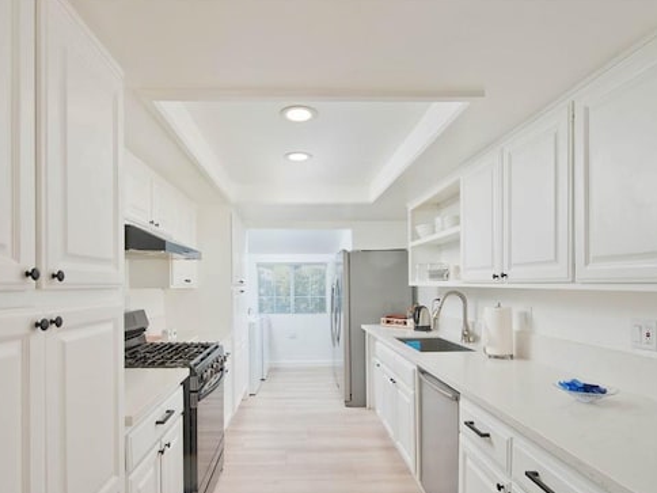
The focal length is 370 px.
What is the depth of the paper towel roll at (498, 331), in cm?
221.9
